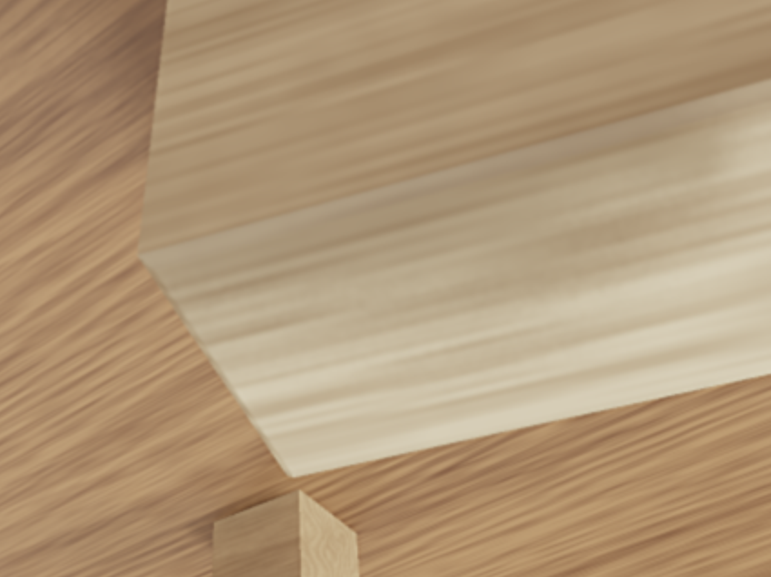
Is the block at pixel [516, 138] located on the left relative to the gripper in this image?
No

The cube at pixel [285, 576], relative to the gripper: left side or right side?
right

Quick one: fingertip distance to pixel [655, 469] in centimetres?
20.1

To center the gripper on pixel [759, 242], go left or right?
right

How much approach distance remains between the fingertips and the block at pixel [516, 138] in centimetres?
2.5

